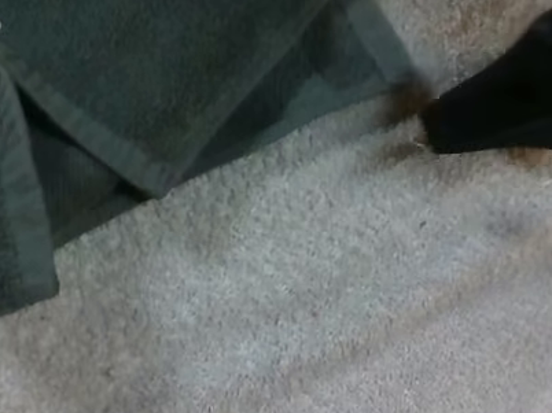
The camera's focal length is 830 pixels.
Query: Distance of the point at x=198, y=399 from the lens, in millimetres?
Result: 332 mm.
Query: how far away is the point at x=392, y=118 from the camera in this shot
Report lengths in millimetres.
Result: 397 mm.
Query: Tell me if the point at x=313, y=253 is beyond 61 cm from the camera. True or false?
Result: False.
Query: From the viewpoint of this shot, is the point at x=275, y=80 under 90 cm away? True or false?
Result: True.
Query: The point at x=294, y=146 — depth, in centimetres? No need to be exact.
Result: 38 cm.
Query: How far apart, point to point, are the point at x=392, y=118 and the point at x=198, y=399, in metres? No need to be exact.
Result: 0.16 m.
